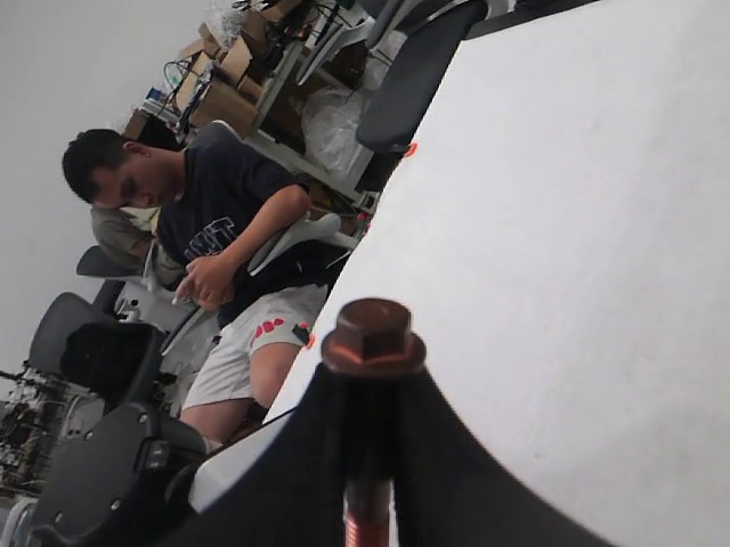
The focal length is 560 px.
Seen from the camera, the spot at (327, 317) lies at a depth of 735 millimetres.
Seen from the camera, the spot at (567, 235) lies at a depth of 442 millimetres.
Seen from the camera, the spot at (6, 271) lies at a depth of 3374 millimetres.
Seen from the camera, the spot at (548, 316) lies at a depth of 421 millimetres.
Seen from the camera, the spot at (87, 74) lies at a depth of 3446 millimetres.
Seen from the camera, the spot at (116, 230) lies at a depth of 3000 millimetres.
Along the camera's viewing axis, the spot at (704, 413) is 300 millimetres out.
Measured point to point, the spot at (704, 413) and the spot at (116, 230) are 3108 millimetres apart.
